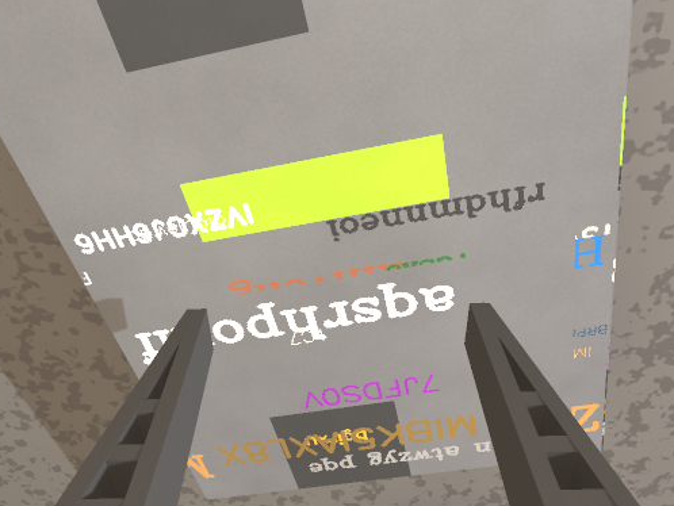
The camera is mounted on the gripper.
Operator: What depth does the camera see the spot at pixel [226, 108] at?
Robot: 14.6 cm
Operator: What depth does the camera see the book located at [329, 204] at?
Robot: 16.1 cm
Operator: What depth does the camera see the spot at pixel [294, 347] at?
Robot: 19.1 cm
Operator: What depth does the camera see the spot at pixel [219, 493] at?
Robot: 23.6 cm
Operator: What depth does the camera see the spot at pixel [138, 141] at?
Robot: 15.1 cm
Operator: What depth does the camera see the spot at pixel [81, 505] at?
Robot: 8.2 cm
